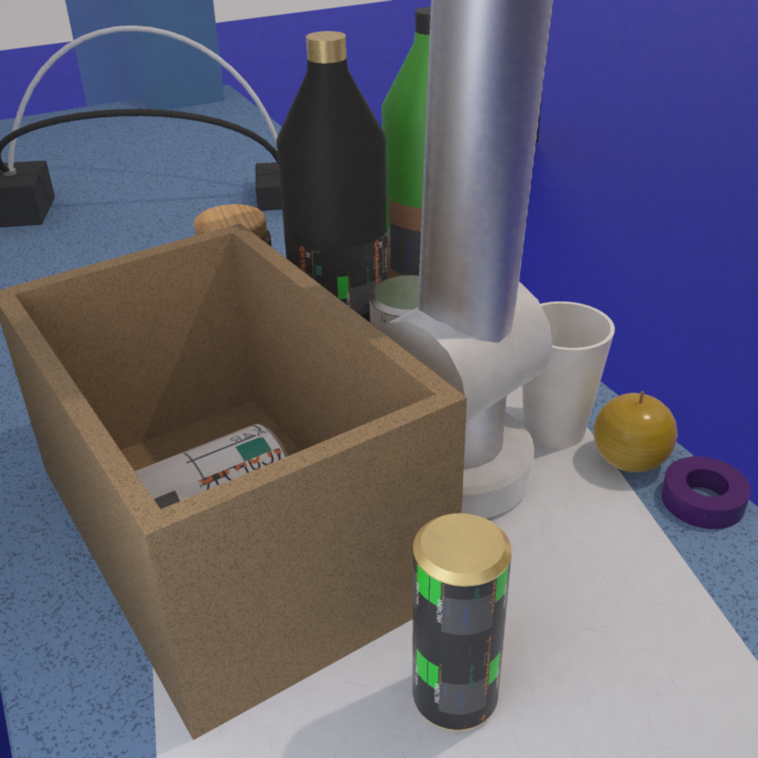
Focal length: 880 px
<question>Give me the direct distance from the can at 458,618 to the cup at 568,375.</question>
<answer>About 28.1 cm</answer>
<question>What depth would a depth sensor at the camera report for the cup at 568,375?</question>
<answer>About 69.6 cm</answer>
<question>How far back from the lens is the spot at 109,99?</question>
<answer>About 186.6 cm</answer>
